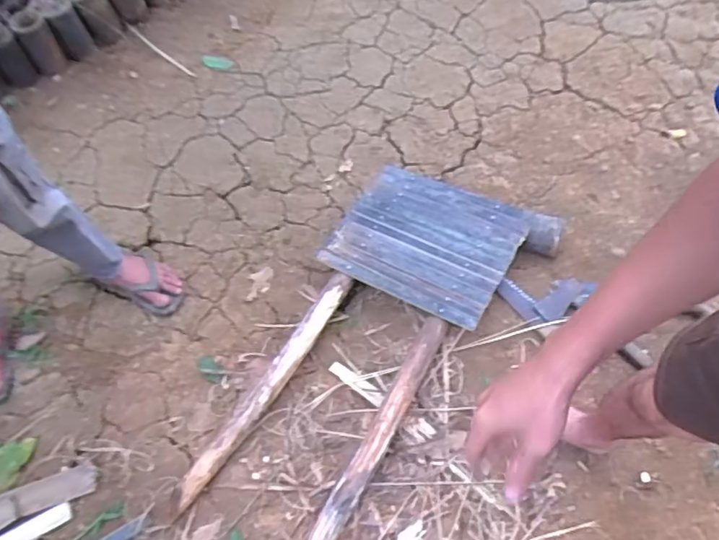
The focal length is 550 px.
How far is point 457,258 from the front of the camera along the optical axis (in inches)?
51.04

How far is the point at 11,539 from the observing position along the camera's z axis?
1.085 m

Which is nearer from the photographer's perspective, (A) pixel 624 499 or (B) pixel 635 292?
(B) pixel 635 292

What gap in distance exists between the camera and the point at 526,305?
51.33 inches

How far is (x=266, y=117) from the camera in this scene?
166.1 cm

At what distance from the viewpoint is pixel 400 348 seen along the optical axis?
1.283 meters

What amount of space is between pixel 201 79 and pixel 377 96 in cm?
57.8

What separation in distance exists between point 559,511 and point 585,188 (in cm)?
82.7

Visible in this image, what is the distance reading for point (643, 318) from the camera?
0.435 m

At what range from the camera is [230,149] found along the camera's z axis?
1.617m

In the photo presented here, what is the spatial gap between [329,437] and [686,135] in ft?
4.229

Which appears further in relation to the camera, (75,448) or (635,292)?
(75,448)

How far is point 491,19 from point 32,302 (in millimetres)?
1659

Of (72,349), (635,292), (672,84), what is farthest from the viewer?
(672,84)

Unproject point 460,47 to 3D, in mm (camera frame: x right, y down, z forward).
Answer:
(331, -733, 1801)

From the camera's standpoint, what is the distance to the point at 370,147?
1.601 meters

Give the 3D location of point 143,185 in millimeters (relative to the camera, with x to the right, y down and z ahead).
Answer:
(-616, -242, 1559)

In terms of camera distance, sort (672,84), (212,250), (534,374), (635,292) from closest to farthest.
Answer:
(635,292), (534,374), (212,250), (672,84)

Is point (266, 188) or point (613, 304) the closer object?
point (613, 304)

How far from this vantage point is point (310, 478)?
1156mm

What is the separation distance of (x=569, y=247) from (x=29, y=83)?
5.607 feet

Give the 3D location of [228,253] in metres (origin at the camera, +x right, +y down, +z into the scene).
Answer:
(-0.344, -0.043, 1.436)

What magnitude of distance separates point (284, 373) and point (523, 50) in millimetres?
1311
